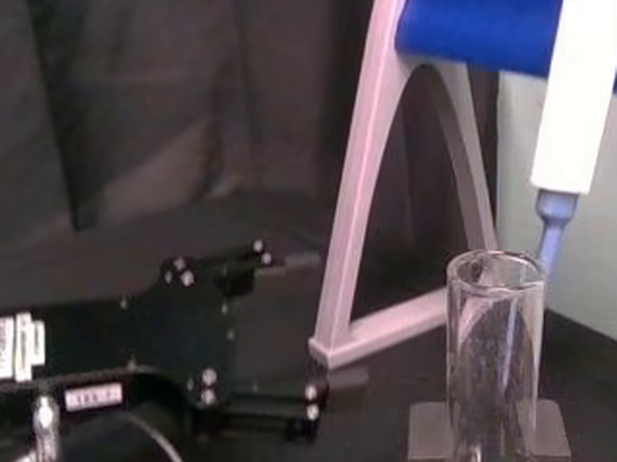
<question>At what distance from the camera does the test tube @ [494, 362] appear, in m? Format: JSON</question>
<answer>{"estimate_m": 0.138}</answer>
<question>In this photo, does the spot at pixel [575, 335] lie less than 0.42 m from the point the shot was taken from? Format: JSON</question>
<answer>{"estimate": false}</answer>
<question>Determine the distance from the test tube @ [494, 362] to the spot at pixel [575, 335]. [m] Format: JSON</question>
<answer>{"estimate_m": 0.426}</answer>
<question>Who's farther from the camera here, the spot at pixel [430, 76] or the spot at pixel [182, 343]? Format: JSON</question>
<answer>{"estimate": "spot at pixel [430, 76]"}</answer>
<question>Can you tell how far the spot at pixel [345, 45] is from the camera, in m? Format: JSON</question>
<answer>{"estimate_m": 0.812}</answer>
